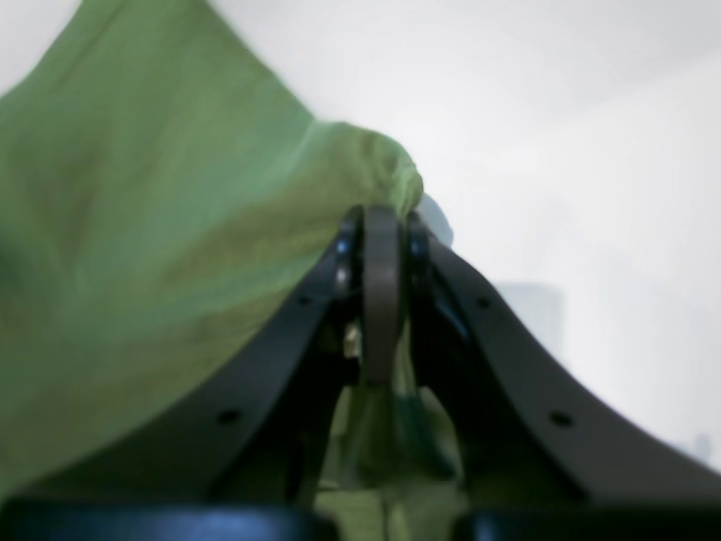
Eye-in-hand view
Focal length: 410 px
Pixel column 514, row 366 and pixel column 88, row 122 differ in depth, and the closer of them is pixel column 514, row 366.
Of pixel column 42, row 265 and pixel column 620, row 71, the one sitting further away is pixel column 42, row 265.
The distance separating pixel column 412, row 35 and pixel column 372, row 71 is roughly 0.8 inches.
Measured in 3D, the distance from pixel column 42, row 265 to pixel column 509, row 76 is 7.7 inches.
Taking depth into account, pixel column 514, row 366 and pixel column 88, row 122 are 7.1 inches apart.
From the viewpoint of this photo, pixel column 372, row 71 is 6.4 inches away.
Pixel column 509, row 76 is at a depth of 6.1 inches.
